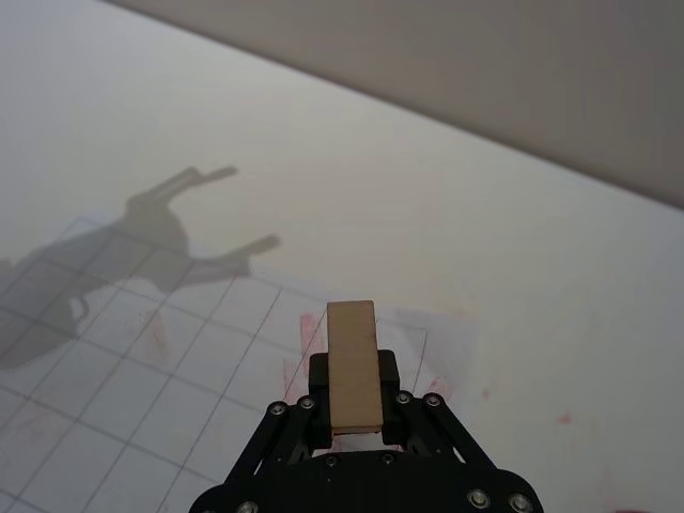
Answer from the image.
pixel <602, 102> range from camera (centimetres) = 33.7
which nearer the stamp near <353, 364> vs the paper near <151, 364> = stamp
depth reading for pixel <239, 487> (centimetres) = 10.1
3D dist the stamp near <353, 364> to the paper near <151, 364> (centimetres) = 14.7
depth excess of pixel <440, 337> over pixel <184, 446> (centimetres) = 4.1
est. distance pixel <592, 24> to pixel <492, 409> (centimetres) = 29.0
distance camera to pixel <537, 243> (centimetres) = 30.6
